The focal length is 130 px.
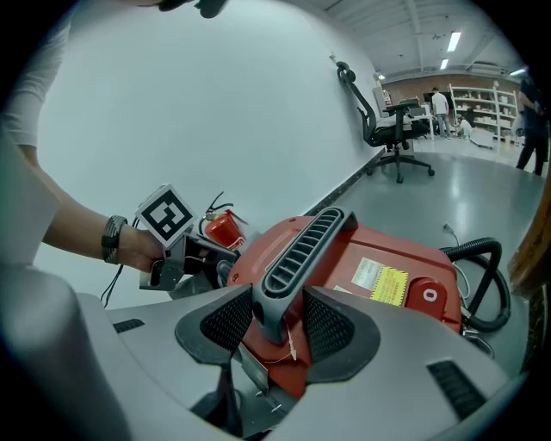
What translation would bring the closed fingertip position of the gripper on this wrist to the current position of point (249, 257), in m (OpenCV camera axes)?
(-0.031, -0.004, 0.061)

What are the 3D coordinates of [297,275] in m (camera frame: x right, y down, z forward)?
(0.015, 0.043, 0.097)

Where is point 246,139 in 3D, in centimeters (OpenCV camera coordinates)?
(-15.1, -39.4, 56.5)

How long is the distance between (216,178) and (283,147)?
407 millimetres

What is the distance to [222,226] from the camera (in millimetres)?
487

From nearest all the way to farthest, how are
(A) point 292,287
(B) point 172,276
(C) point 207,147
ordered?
(A) point 292,287 < (B) point 172,276 < (C) point 207,147

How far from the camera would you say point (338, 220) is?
0.115m

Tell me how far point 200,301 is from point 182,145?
615 mm

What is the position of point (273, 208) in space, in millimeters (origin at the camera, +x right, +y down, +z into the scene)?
(-25, -73, 736)

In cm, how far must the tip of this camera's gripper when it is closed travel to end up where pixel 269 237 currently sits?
8.8

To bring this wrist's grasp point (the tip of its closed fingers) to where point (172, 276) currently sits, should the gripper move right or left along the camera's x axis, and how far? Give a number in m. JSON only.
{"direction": "left", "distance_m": 0.158}

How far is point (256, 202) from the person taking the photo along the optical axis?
671mm

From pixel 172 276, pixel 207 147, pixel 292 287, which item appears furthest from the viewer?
pixel 207 147

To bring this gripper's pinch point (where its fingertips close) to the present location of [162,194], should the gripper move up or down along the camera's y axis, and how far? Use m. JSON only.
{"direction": "up", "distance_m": 0.089}

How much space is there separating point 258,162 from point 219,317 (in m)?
0.668

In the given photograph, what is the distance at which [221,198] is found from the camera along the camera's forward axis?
1.875ft

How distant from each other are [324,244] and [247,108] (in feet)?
2.420

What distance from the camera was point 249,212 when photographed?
66.2cm

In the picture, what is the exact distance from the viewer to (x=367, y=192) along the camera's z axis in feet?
3.165

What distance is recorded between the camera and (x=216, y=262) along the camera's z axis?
21.9 centimetres

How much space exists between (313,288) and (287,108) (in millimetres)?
891

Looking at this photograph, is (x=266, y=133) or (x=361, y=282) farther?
(x=266, y=133)

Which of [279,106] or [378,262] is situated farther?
[279,106]

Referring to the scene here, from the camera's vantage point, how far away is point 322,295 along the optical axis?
8.4 cm

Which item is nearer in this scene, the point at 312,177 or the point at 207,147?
the point at 207,147

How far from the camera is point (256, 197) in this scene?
0.667 meters

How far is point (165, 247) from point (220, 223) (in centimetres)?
35.3
